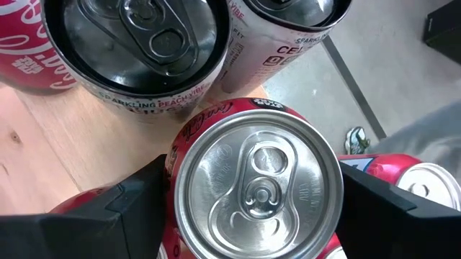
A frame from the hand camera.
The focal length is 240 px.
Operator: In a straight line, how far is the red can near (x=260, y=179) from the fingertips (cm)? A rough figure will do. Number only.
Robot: 3
